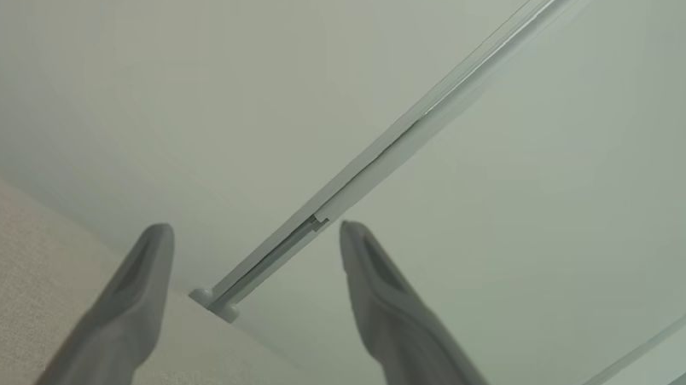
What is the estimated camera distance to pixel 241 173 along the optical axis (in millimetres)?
701

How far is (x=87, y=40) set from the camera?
1.739ft

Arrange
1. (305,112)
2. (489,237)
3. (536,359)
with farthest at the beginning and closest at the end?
(536,359)
(489,237)
(305,112)

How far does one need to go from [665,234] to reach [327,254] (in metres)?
0.819

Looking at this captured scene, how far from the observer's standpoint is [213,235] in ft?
2.416

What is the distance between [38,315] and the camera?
263 millimetres

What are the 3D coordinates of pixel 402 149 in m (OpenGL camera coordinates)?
(0.103, 0.077, -0.791)

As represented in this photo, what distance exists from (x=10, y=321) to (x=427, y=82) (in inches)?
26.48

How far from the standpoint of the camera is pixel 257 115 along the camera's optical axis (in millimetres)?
665

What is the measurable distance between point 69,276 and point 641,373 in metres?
1.524

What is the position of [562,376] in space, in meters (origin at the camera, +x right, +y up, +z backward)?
(0.599, -0.509, -1.248)

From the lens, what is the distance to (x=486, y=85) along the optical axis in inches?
30.59

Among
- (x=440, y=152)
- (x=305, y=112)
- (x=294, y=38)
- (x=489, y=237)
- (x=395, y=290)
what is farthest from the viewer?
(x=489, y=237)

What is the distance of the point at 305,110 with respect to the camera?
2.265 ft

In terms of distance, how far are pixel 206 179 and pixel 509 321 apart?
0.813m

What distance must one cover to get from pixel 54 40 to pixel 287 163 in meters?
0.397

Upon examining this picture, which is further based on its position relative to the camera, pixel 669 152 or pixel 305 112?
pixel 669 152

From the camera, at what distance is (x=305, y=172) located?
2.433 feet

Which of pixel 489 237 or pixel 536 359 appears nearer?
pixel 489 237

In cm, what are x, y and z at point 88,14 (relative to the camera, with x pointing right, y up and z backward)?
(-34.1, 24.5, -51.8)

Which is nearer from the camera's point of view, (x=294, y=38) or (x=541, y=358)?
(x=294, y=38)

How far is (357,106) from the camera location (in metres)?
0.719

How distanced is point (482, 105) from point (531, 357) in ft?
2.413
